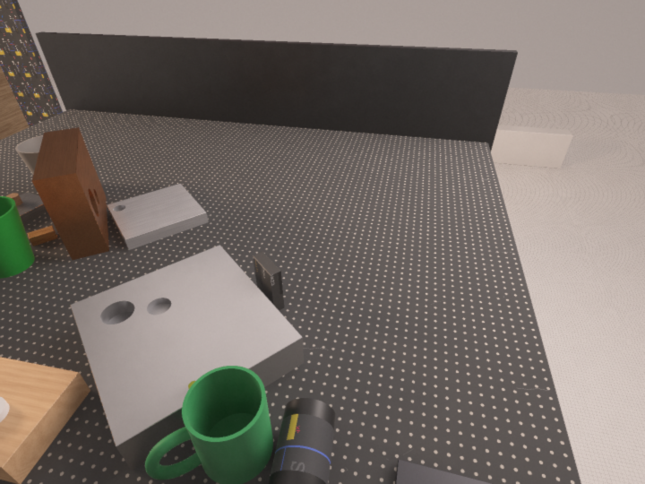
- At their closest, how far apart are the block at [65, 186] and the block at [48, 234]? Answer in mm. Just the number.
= 22
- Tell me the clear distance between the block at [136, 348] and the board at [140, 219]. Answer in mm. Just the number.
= 126
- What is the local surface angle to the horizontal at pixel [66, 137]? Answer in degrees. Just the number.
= 0
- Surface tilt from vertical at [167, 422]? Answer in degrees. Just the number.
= 1
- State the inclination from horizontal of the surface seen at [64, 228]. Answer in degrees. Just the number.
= 90
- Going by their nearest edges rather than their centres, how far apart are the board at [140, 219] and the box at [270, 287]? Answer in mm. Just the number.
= 196
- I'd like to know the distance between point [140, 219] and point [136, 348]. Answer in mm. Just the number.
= 289
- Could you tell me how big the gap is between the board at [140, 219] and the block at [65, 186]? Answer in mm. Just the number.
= 5
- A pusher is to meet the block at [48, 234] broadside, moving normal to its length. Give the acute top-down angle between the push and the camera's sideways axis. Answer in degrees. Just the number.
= 53
